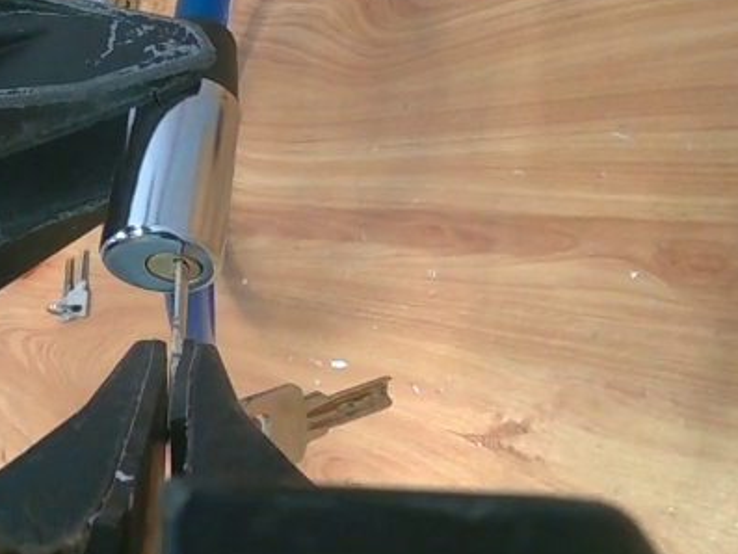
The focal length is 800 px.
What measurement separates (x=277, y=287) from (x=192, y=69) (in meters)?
0.189

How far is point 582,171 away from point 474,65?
0.058m

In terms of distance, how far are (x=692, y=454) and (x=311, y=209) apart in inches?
6.57

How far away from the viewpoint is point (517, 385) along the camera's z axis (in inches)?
10.24

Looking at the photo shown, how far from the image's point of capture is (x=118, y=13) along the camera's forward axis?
0.528 ft

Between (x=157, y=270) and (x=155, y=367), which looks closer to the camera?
(x=155, y=367)

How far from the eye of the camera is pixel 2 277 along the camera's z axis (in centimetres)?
17.7

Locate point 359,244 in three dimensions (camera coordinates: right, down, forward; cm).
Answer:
(-0.5, -1.2, 31.2)

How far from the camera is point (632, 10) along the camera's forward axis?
24.9cm

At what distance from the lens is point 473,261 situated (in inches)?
10.89

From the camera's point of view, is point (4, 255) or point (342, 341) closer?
point (4, 255)

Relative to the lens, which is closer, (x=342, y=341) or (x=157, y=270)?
(x=157, y=270)

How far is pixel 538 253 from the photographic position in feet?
0.856

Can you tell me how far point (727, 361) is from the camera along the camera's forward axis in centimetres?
22.3

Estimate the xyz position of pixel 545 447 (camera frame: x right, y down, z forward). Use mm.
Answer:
(50, 50, 252)

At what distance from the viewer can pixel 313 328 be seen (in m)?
0.324

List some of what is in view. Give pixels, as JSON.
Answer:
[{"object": "key", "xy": [175, 311]}]

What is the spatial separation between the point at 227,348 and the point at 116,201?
0.216 m
